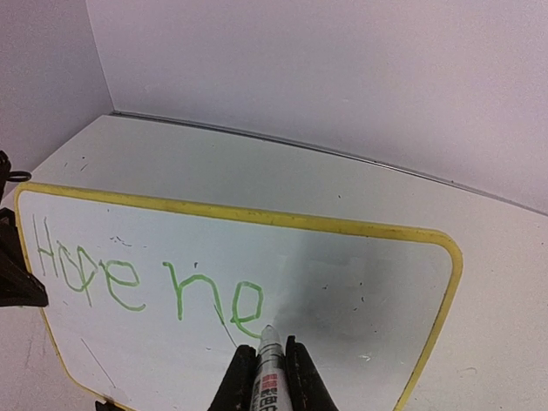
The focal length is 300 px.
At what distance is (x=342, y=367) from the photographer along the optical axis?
0.531 ft

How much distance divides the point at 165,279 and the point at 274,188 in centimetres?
31.2

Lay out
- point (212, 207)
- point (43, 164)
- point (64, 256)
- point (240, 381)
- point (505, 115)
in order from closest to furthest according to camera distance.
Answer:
point (240, 381), point (212, 207), point (64, 256), point (505, 115), point (43, 164)

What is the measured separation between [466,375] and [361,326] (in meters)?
0.222

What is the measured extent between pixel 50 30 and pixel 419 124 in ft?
2.617

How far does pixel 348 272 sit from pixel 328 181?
0.339m

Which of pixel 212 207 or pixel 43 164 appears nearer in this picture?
pixel 212 207

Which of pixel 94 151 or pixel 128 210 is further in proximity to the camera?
pixel 94 151

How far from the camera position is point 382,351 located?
6.06 inches

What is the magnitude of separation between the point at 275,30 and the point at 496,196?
504mm

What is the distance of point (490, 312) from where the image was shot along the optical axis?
29.4cm

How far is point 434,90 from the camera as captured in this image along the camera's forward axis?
0.409 m

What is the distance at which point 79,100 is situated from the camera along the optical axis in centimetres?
62.3

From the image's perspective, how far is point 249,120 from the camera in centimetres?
59.6

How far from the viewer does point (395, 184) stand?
0.465m

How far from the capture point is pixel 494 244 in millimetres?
368

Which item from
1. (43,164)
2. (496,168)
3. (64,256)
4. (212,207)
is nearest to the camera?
(212,207)

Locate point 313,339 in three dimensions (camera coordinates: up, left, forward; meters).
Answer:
(-0.076, -0.022, 0.159)

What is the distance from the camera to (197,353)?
0.178m

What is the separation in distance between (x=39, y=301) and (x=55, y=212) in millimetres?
92

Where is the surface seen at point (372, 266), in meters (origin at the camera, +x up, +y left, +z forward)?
(-0.030, -0.048, 0.140)

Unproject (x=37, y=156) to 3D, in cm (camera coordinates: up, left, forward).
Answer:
(11.7, 55.3, 54.8)

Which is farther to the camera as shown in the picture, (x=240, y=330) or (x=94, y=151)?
(x=94, y=151)
